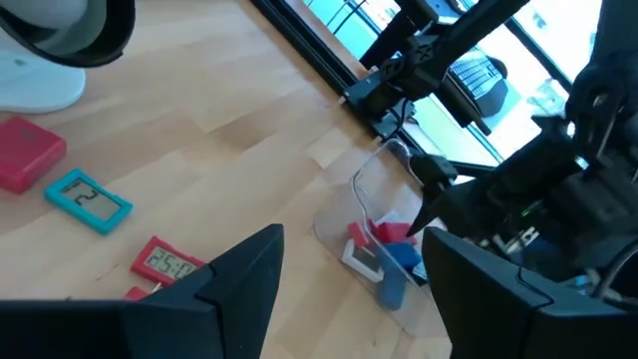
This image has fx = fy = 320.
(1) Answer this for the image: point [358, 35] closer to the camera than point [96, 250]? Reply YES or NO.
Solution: NO
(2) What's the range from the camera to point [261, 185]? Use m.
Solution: 0.438 meters or so.
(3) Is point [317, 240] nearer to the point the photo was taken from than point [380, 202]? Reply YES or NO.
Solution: YES
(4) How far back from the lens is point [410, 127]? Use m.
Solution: The depth is 0.766 meters.
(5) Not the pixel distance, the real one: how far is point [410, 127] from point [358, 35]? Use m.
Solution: ~2.377 meters
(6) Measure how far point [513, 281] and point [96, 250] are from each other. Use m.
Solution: Straight line: 0.338 meters.
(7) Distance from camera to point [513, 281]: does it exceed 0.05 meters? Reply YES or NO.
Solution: YES
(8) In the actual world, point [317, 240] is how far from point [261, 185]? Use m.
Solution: Just about 0.107 meters.
